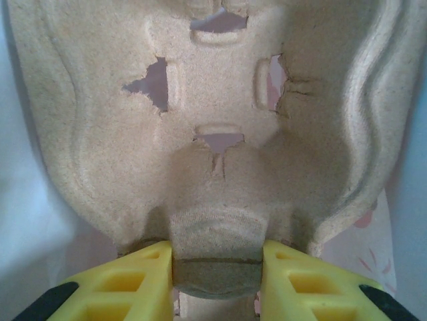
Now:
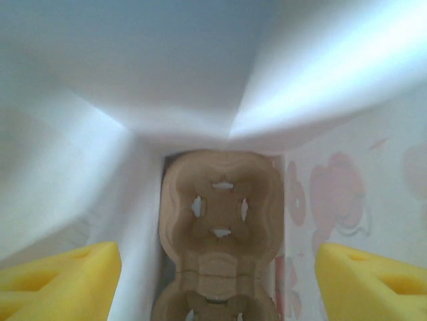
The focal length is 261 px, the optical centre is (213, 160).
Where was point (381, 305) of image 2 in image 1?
on the gripper
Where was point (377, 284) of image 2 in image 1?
on the gripper
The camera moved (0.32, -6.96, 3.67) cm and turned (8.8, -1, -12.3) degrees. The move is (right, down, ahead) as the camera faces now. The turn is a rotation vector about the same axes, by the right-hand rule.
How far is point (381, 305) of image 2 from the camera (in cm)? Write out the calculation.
Match in image 1: it moves with the camera, so can't triangulate
Depth ~ 5.7 cm
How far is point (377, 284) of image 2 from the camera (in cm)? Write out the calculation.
Match in image 1: it moves with the camera, so can't triangulate
Depth ~ 6.3 cm
